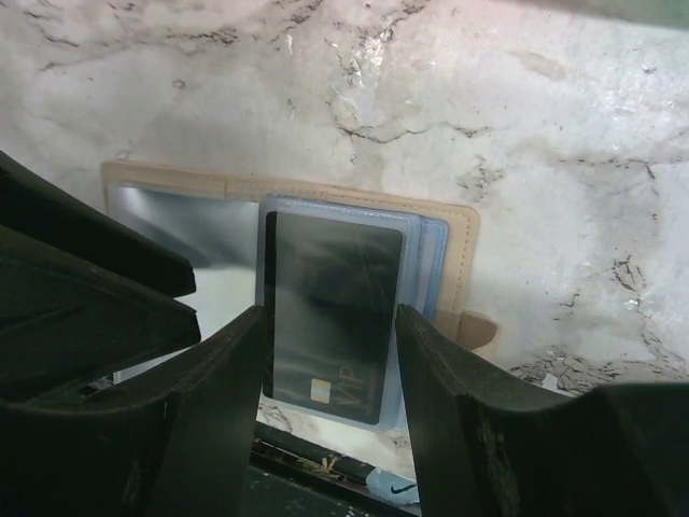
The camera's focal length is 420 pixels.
What's the range from the camera to the black card seen at [333, 313]? A rough figure will do.
Close to 17 cm.
Does point [301, 183] fall at a range of less than 40 cm from the camera? Return a boolean.
true
Now find how far point [301, 183] is from the black card seen at [333, 313]. A rough figure will do.
It's about 5 cm.
Depth of point [580, 298] from the viewer? A rough figure will do.
I'd estimate 15 cm.
